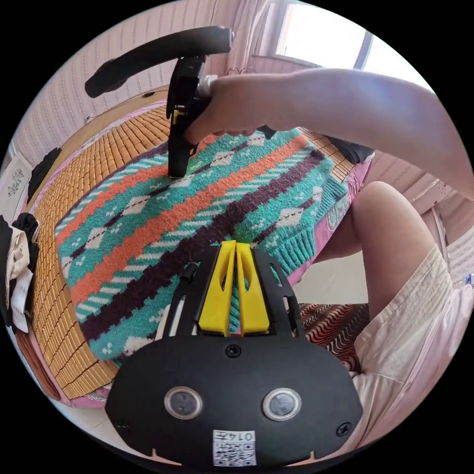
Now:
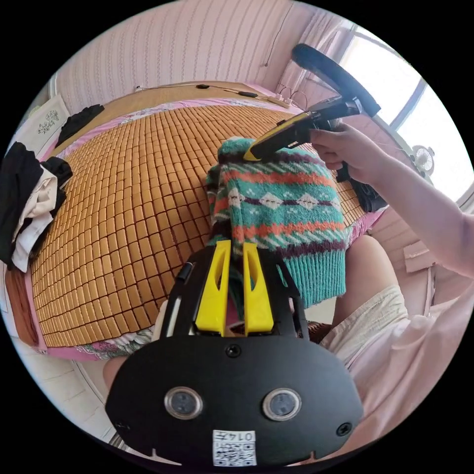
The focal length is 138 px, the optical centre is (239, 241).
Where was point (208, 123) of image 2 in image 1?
[154, 123]
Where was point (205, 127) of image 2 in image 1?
[151, 128]
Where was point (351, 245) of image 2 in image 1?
[352, 204]
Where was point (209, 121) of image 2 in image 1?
[154, 121]
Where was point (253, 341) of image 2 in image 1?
on the gripper
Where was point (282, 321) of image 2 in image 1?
on the gripper
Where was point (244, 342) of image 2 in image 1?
on the gripper
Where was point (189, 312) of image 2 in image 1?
on the gripper
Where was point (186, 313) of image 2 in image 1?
on the gripper
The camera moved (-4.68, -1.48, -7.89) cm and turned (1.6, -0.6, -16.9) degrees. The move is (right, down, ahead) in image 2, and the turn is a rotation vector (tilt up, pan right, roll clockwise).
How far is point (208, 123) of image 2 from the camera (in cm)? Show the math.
Same point in image 1: (154, 123)
Lens distortion: too large to triangulate
Estimated depth: about 44.8 cm
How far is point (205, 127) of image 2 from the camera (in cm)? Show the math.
Same point in image 1: (151, 128)
Lens distortion: too large to triangulate
Estimated depth: about 43.1 cm
